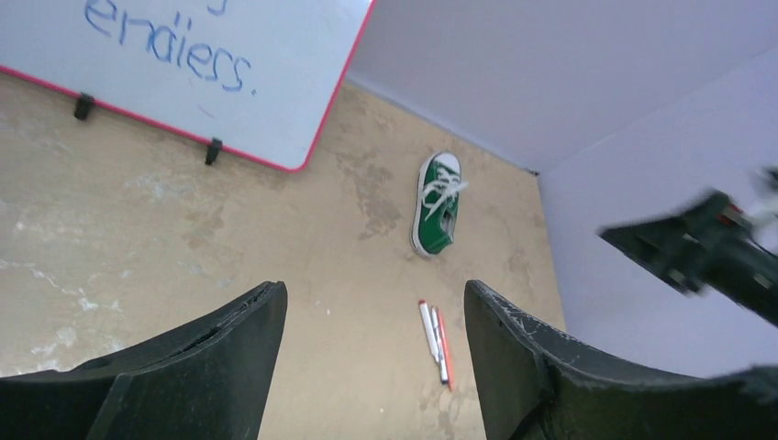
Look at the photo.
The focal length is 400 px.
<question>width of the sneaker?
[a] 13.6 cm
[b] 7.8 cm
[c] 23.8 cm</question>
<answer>b</answer>
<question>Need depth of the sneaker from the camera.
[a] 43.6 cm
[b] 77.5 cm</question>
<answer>b</answer>
